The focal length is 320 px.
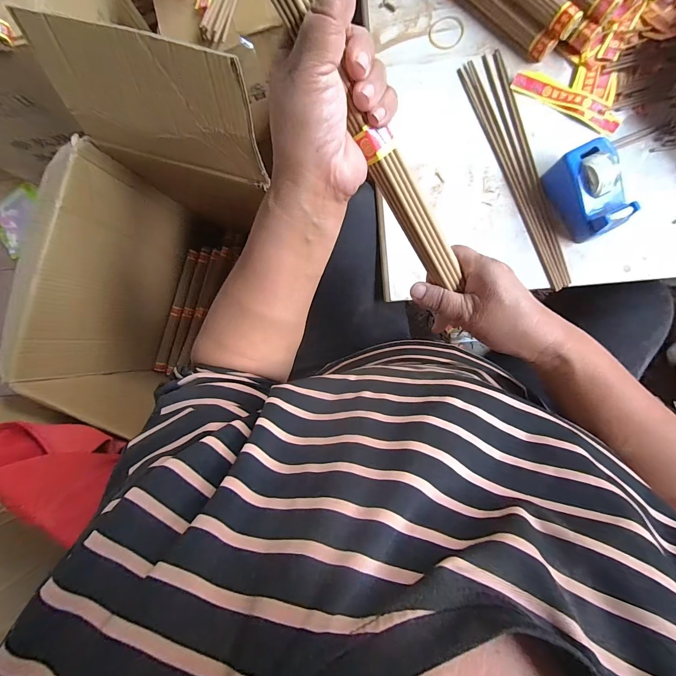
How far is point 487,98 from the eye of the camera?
1.360 feet

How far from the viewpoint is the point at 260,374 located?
279 millimetres

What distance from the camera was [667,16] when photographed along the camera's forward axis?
376mm

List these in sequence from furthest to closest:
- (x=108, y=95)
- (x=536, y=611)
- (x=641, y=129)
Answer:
(x=108, y=95)
(x=641, y=129)
(x=536, y=611)

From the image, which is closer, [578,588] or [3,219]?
[578,588]

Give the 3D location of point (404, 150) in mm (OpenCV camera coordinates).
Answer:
(89, -249, 425)

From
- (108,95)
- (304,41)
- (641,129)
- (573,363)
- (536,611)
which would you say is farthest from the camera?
(108,95)

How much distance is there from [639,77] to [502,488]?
1.752ft

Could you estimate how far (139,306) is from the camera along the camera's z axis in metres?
0.77

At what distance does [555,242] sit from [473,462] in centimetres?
34.0

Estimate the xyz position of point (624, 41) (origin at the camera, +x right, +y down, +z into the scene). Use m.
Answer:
(0.348, -0.360, 0.386)

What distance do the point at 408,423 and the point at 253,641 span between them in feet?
0.40

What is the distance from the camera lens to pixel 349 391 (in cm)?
23.2

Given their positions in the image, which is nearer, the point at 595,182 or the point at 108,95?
the point at 595,182

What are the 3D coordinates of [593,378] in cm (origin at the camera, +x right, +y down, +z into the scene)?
(18.5, 2.9, 23.3)

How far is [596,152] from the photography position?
0.35 m

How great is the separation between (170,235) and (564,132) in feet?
2.56

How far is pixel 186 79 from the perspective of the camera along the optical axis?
1.195 feet

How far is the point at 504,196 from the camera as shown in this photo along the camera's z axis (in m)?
0.41

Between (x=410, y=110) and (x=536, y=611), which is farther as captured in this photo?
(x=410, y=110)

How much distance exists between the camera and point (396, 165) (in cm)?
21.6

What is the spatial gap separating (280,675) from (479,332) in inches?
8.91

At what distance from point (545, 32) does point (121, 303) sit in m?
0.85
